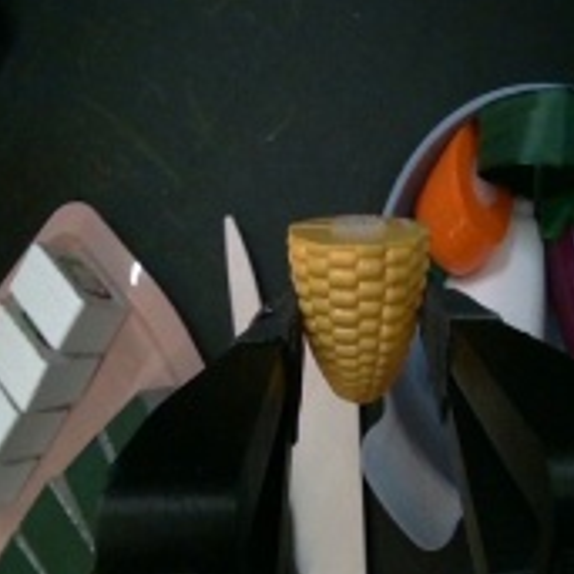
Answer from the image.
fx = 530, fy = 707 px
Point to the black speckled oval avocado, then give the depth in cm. Not in this picture
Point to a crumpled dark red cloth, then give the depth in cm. Not found
